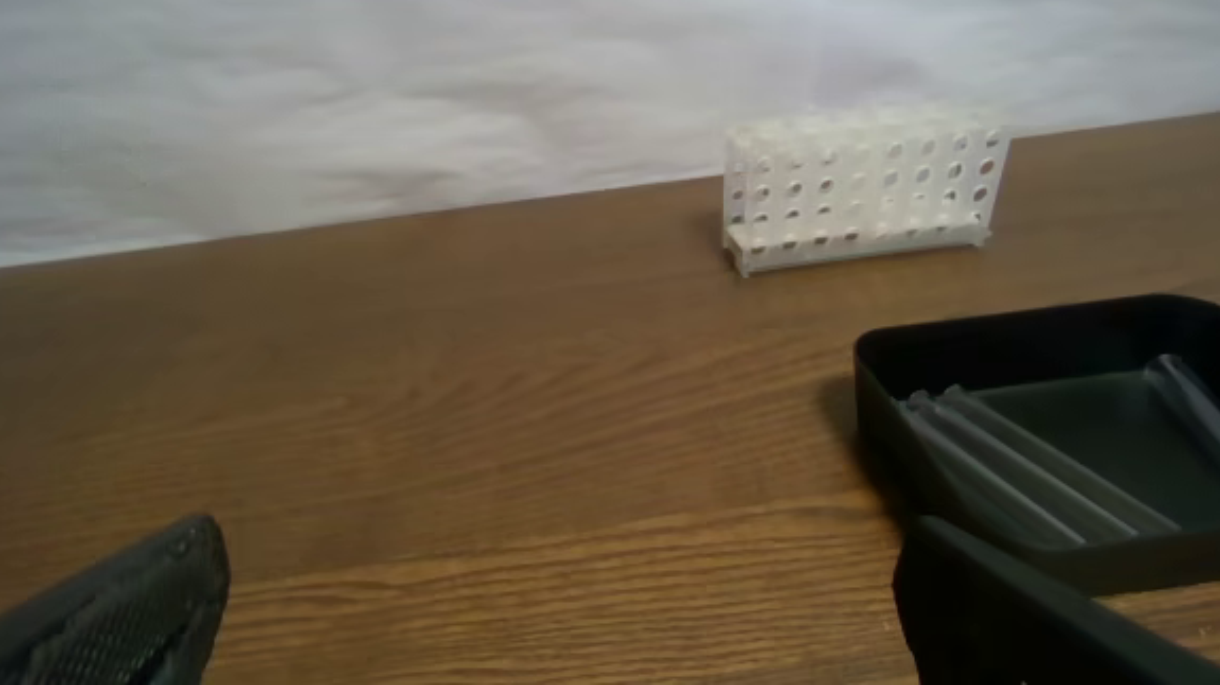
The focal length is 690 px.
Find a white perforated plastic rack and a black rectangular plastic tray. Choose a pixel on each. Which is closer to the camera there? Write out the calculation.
White perforated plastic rack: pixel (856, 185), depth ≈ 45.2 cm
Black rectangular plastic tray: pixel (998, 355), depth ≈ 34.4 cm
Depths: 34.4 < 45.2
Closer: black rectangular plastic tray
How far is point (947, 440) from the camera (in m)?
0.323
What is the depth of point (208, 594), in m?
0.093
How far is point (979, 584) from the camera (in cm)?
7.8
